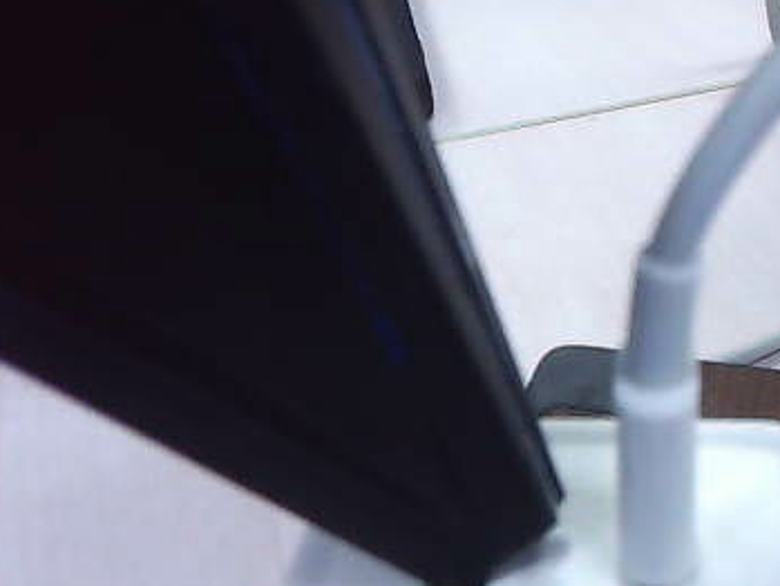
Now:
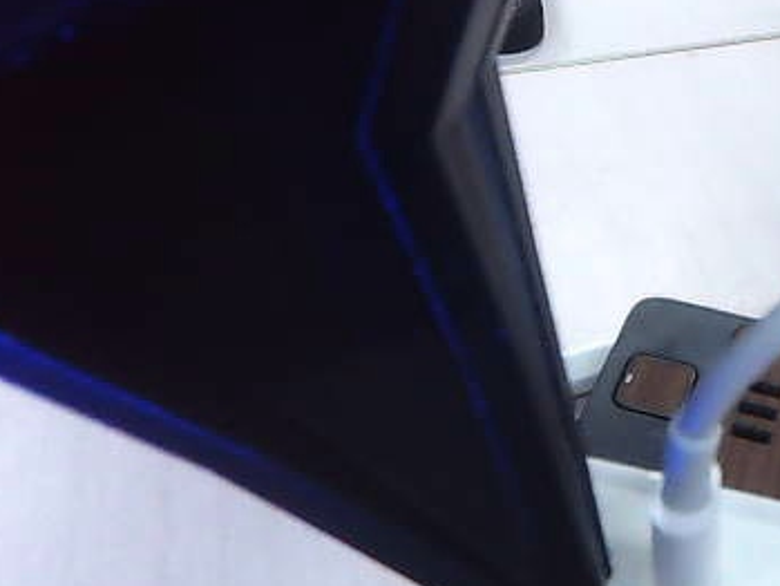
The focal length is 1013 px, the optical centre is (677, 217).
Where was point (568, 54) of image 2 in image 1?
[460, 128]
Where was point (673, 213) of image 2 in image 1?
[583, 273]
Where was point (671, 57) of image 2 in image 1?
[570, 122]
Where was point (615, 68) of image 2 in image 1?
[511, 137]
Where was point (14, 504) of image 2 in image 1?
out of view
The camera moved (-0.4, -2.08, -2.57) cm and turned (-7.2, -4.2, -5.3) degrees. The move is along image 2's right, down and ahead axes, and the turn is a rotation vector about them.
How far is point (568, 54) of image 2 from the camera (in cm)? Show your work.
Match in image 1: (460, 128)
Lens distortion: small
With the camera's turn undone = (460, 128) rotated by (7.2, 4.2, 5.3) degrees = (548, -17)
Parallax in y = -17 - 54 = -71 px
Pixels from centre = -17 - 217 = -234 px
Depth = (focal length × move down - pixels from centre × move ahead) / parallax = (1013 × (-2.08) - (-234) × (-2.57)) / (-71) = (-2107.04 - 601.38) / (-71) = -2708.42 / (-71) = 38.1 cm
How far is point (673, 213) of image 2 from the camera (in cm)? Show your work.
Match in image 1: (583, 273)
Lens distortion: small
With the camera's turn undone = (583, 273) rotated by (7.2, 4.2, 5.3) degrees = (659, 140)
Parallax in y = 140 - 213 = -73 px
Pixels from centre = 140 - 217 = -77 px
Depth = (focal length × move down - pixels from centre × move ahead) / parallax = (1013 × (-2.08) - (-77) × (-2.57)) / (-73) = (-2107.04 - 197.89) / (-73) = -2304.93 / (-73) = 31.6 cm
